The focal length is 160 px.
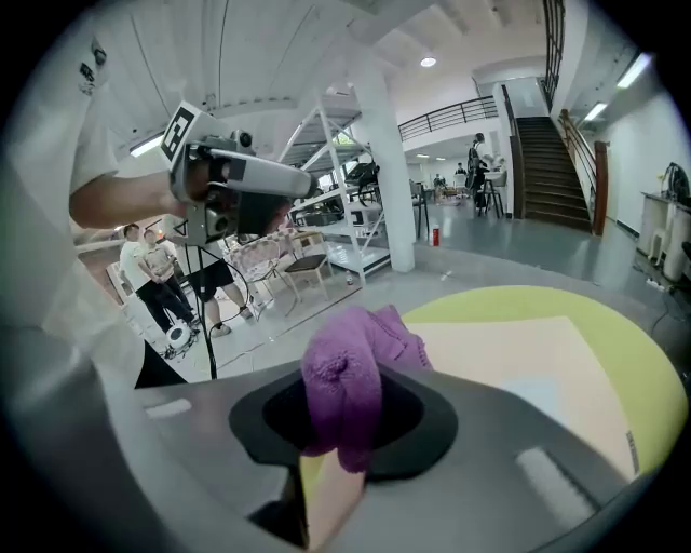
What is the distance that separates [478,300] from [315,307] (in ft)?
5.026

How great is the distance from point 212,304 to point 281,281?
3.615 feet

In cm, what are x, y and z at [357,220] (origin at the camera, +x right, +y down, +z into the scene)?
(13.6, -60.0, 167.9)

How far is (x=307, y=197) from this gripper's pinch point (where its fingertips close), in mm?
138

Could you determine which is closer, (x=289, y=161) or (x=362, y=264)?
(x=362, y=264)

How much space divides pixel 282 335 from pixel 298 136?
7.191 ft

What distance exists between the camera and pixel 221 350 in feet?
4.407

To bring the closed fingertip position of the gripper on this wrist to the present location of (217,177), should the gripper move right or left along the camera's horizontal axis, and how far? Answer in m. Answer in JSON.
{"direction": "left", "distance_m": 0.129}

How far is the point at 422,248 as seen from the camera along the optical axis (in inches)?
67.11

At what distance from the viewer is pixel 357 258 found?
1.736m

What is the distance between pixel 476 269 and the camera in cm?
128.2

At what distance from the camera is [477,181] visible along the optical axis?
2.337 m

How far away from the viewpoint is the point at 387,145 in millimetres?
1278

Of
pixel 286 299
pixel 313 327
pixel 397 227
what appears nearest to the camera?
pixel 313 327

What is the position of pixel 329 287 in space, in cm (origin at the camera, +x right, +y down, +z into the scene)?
(-18.1, 12.8, 191.8)

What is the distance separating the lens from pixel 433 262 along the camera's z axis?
167.8 centimetres

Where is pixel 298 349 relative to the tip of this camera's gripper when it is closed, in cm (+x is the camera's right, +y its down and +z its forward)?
(-36.3, 52.1, 109.9)

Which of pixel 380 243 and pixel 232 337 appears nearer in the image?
pixel 232 337

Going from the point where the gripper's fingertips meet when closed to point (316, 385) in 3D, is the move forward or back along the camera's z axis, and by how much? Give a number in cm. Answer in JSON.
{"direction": "back", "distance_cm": 2.7}

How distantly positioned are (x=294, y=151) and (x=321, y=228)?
1.233m

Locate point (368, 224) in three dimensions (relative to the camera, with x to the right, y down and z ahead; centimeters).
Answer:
(24.5, -55.1, 163.7)

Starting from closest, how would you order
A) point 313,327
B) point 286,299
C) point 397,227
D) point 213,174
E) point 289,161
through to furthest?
point 213,174, point 313,327, point 397,227, point 286,299, point 289,161

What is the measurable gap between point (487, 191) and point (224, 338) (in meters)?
4.269

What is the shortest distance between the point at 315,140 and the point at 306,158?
0.651 metres

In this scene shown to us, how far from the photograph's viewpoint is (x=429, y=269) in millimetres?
1765

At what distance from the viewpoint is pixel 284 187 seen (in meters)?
0.133
